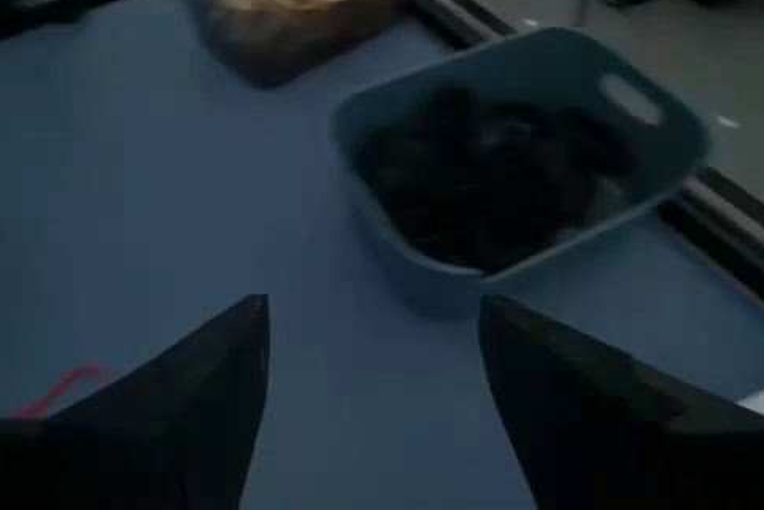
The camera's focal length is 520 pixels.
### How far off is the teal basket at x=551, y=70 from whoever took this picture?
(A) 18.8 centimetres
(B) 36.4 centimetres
(B)

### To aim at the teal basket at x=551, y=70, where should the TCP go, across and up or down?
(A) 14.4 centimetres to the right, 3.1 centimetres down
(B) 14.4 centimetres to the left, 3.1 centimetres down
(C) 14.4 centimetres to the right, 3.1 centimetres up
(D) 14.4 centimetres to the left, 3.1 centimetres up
(C)

